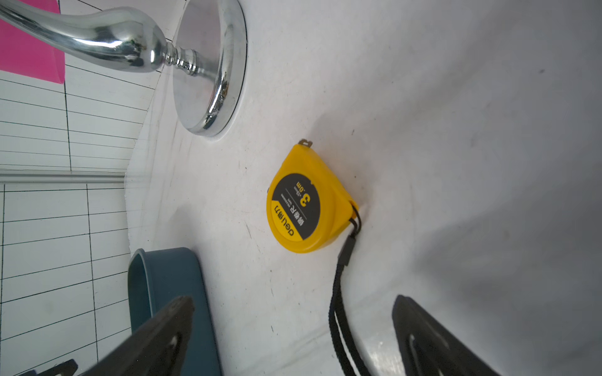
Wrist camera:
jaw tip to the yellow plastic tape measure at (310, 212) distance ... 0.048 meters.
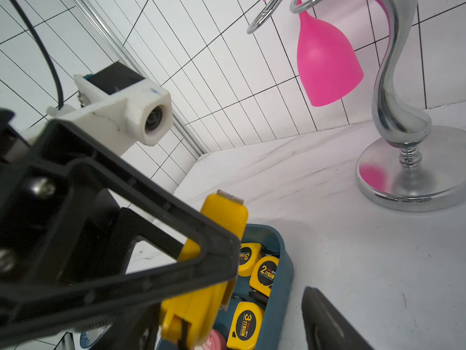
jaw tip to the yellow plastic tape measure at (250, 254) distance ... 0.275 meters.
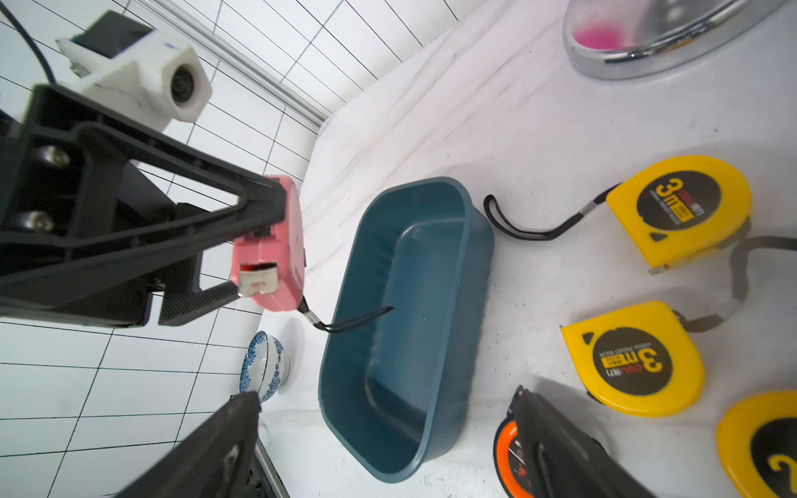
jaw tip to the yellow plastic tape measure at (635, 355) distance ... 0.155 meters.
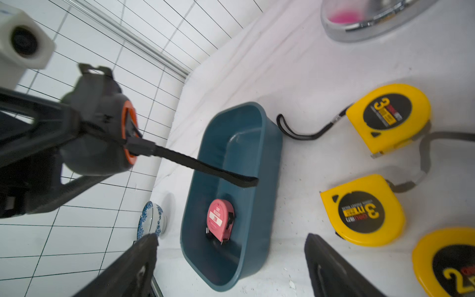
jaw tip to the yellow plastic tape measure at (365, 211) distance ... 0.133 meters.
